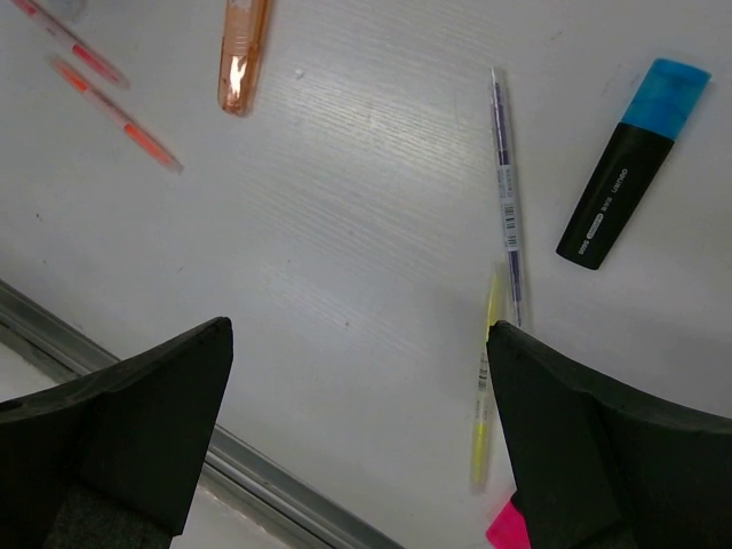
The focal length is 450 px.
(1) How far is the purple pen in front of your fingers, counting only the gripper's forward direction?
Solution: Along where the gripper points, the separation between its tips and the purple pen is 4.3 inches.
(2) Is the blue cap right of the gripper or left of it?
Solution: The lateral correction needed for the blue cap is to the right.
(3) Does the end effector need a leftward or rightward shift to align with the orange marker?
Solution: With the gripper as reference, the orange marker sits to the left.
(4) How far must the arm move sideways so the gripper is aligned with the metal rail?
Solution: The left-right offset of the metal rail with respect to the end effector is 3.3 inches left.
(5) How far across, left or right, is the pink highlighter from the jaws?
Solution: The side offset from the fingertips to the pink highlighter works out to 3.4 inches right.
